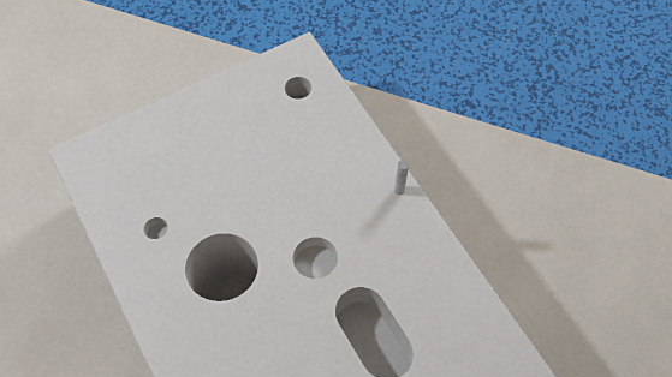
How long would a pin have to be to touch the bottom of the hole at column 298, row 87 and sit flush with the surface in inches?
0.6
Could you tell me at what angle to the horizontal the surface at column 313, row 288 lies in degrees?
0
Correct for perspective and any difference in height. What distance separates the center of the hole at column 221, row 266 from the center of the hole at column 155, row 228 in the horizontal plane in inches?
1.3
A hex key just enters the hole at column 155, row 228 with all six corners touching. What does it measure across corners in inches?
0.4
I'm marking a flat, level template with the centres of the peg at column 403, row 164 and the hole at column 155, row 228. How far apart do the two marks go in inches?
3.9
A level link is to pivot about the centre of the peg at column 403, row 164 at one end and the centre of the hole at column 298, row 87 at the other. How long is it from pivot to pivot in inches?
2.6
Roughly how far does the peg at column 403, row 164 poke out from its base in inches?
0.9
